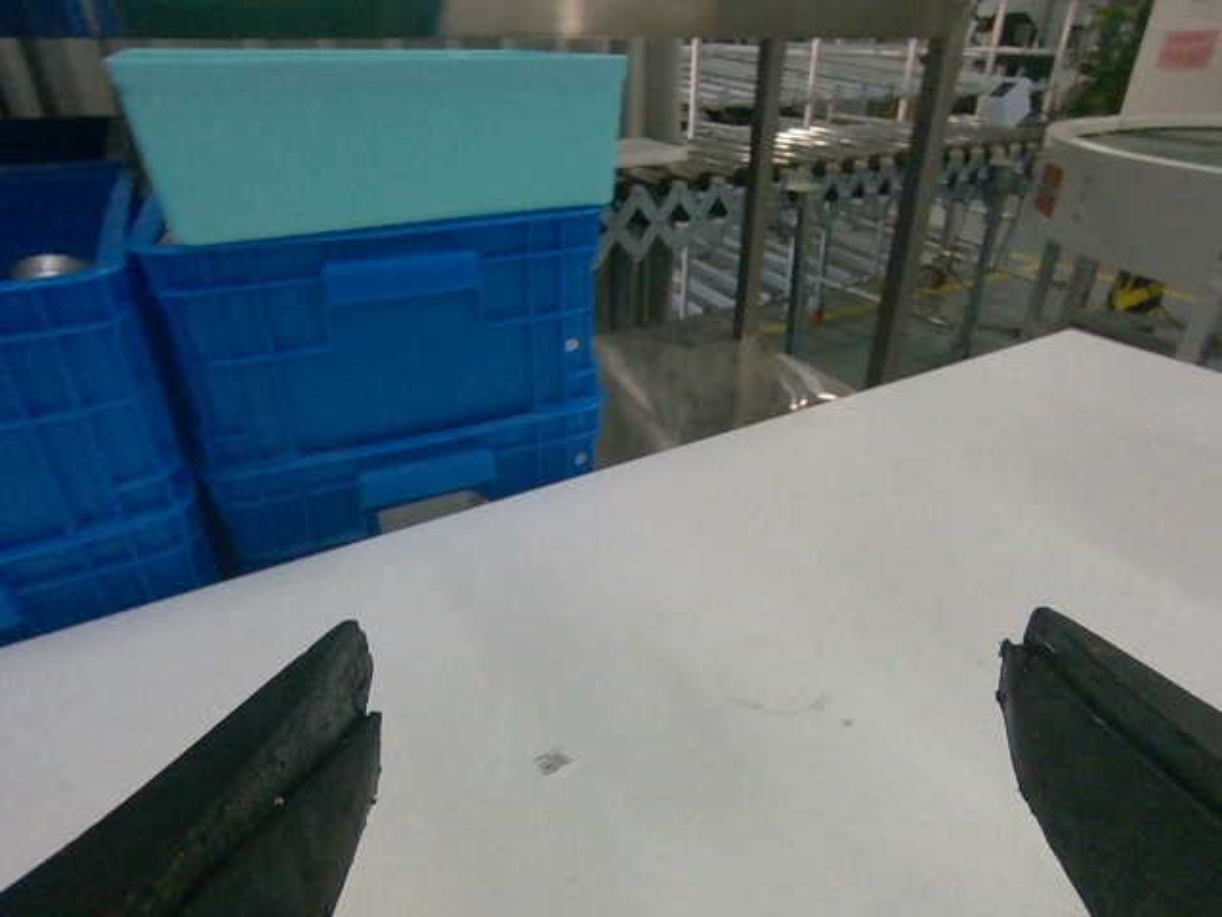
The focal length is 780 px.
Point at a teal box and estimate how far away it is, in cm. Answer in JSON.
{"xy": [373, 134], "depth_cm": 48.1}
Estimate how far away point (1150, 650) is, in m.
0.478
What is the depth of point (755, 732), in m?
0.413
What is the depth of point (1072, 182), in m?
1.839
